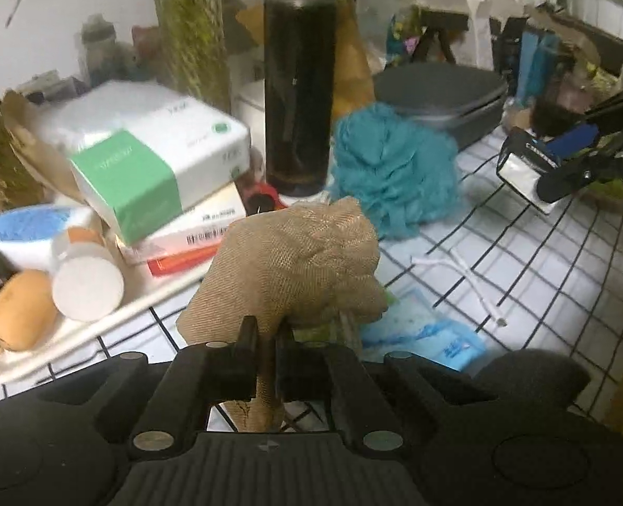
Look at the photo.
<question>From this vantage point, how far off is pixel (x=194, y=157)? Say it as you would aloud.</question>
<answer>twenty-eight centimetres</answer>
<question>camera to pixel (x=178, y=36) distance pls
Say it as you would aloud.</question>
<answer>thirty-four centimetres</answer>
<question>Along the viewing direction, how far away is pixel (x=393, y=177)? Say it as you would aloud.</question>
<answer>twenty-nine centimetres</answer>
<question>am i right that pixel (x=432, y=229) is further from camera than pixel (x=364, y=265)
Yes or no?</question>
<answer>yes</answer>
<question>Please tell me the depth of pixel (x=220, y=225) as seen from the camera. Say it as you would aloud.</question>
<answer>thirty-one centimetres</answer>
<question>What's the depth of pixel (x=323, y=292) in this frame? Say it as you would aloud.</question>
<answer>fifteen centimetres</answer>
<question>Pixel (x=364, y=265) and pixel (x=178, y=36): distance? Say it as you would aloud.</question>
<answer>thirty-three centimetres</answer>
